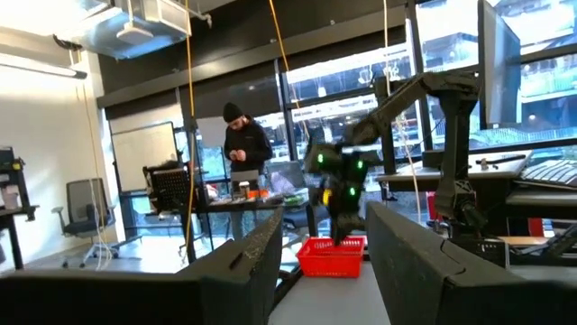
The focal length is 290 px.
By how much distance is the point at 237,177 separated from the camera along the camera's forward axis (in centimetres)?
278.1

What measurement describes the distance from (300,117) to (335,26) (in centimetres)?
105.7

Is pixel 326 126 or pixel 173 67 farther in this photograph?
pixel 173 67

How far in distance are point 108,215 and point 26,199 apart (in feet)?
5.38

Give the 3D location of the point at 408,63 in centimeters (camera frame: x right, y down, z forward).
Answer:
(123.5, -106.6, 304.9)

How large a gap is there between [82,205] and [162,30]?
8.284 ft

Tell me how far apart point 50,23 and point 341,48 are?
3317mm

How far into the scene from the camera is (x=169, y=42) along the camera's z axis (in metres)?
3.20

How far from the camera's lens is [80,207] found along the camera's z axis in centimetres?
377.2

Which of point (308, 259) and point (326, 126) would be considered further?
point (326, 126)

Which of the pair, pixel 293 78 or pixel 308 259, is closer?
pixel 308 259

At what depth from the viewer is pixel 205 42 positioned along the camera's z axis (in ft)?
11.86

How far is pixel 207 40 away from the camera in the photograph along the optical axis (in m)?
3.60

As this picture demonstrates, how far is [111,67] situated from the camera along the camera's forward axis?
13.315 feet

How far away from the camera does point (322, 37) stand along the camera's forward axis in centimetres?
314.7

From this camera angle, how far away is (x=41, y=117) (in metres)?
3.58

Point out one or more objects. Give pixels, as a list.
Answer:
- person (243, 148)

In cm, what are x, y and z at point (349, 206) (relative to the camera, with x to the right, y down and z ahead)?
(11.9, 8.4, 59.9)
